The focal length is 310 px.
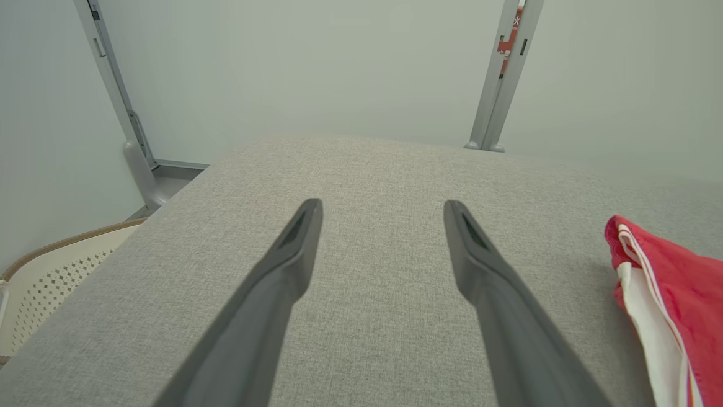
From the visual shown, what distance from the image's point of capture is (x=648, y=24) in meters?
0.588

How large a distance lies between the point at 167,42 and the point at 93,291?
0.742m

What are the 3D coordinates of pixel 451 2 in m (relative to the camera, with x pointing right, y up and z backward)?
(0.194, 0.434, -0.625)

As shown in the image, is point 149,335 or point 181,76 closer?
point 149,335

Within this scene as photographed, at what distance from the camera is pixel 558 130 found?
75.0cm

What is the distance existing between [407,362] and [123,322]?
208mm

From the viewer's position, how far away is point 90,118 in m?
0.585

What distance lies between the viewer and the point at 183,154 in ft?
3.082

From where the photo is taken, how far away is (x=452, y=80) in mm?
717

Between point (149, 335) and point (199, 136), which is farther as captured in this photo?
point (199, 136)

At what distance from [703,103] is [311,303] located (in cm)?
101.4

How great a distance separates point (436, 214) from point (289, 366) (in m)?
0.199

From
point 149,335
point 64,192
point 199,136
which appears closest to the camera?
point 149,335

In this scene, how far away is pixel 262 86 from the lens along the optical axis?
0.787 m

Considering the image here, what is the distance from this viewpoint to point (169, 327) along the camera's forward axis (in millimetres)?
222

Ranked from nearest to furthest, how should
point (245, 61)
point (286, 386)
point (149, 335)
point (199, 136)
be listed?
point (286, 386) < point (149, 335) < point (245, 61) < point (199, 136)

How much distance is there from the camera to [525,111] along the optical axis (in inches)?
28.95

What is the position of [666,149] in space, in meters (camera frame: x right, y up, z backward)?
(0.799, 0.141, -0.736)

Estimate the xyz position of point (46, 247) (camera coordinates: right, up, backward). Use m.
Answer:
(-0.552, -0.078, -0.519)

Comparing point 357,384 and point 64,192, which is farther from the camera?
point 64,192

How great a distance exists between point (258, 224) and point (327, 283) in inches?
4.10

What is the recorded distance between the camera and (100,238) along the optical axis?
1.940 feet

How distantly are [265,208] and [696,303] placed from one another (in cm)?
36.6
